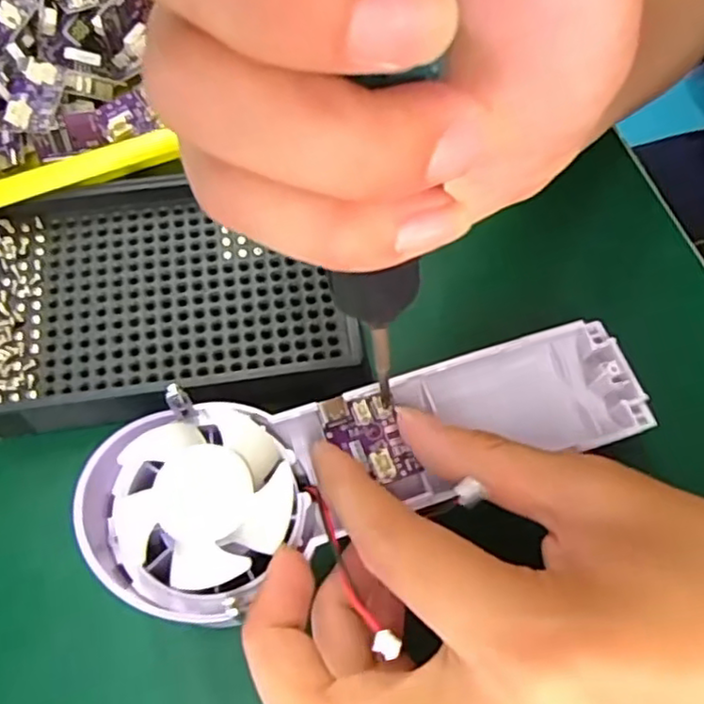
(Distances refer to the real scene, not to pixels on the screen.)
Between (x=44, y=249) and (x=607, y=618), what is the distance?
0.748ft

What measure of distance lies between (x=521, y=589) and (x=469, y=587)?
0.44 inches

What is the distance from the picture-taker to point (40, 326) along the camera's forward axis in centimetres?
24.0

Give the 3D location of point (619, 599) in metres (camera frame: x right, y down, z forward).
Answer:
(0.056, 0.052, 0.139)

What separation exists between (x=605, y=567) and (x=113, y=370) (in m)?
0.171

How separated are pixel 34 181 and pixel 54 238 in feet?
0.072

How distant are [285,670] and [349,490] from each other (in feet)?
0.151

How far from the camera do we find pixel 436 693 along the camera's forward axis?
0.146 m

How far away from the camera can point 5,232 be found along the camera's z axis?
25.6 cm

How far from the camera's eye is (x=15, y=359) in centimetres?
23.4

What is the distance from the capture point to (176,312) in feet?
0.797

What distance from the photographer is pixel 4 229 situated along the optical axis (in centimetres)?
25.6

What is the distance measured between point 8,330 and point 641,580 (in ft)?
0.711

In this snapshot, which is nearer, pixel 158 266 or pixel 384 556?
pixel 384 556

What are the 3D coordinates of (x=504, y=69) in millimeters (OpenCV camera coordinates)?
(27, -49, 115)

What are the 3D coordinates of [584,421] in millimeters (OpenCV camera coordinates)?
(80, 24, 225)

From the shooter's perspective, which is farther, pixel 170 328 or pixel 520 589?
pixel 170 328

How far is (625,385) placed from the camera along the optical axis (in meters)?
0.224

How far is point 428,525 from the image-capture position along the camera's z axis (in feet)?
0.529

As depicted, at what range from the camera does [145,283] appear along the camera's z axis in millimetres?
248

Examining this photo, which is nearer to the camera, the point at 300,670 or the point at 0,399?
the point at 300,670
